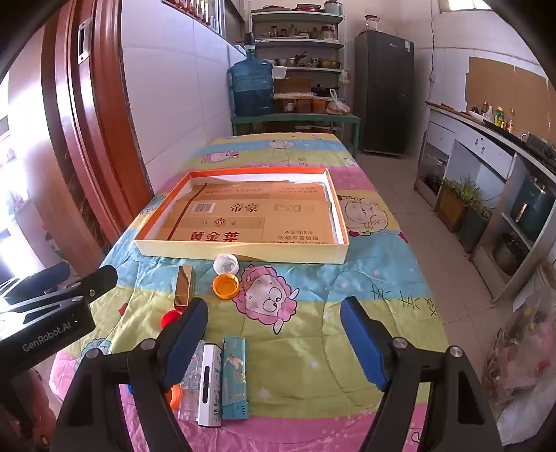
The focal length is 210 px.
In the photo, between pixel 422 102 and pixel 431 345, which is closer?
pixel 431 345

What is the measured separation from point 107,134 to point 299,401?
0.495m

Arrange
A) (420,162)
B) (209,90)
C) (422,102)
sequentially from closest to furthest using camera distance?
(209,90), (420,162), (422,102)

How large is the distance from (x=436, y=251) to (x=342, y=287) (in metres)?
1.107

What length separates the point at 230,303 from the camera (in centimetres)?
22.8

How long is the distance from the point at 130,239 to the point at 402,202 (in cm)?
158.6

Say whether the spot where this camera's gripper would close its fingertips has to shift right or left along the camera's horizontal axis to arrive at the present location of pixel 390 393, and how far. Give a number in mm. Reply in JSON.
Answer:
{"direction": "right", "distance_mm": 33}

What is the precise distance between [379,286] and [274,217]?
0.189m

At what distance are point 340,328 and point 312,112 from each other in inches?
53.97

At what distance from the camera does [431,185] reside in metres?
1.288

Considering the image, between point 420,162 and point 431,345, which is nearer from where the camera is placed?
point 431,345

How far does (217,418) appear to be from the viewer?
127mm

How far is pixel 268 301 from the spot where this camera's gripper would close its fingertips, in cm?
10.5

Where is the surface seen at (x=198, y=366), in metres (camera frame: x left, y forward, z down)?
(0.069, 0.157, 0.110)

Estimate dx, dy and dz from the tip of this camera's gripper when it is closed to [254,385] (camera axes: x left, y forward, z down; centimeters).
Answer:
(2.0, 3.1, 9.1)

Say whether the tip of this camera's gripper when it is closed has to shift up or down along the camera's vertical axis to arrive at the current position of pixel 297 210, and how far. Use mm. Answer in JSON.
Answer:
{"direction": "up", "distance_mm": 89}

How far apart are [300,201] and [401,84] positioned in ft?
7.676

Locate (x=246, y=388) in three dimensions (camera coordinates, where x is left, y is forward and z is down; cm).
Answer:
(2.6, 15.4, 12.7)

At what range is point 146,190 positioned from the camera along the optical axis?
1.367ft

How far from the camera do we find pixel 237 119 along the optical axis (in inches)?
45.69

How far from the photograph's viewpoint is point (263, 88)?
1.078m

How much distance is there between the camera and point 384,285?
0.770 ft

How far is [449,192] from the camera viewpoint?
3.365ft

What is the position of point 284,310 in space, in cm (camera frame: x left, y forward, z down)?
(-0.8, 22.0, 7.2)

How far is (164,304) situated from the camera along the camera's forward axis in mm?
225

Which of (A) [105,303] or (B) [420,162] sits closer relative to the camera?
(A) [105,303]

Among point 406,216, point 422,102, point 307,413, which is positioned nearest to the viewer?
point 307,413
